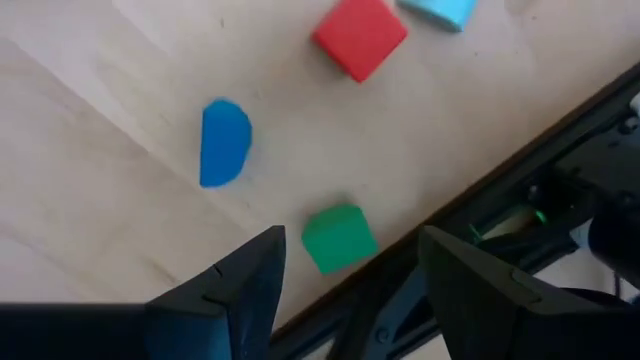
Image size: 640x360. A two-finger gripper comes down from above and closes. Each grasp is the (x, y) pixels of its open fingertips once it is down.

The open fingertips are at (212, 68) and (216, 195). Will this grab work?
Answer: Yes

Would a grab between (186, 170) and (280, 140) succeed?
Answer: Yes

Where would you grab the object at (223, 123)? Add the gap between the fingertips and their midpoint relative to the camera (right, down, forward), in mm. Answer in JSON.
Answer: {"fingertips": [[188, 133], [271, 144]], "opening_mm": 43, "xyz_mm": [-47, -23, 170]}

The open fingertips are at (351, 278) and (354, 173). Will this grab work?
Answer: No

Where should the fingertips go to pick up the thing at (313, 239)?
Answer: [[287, 243], [387, 223]]

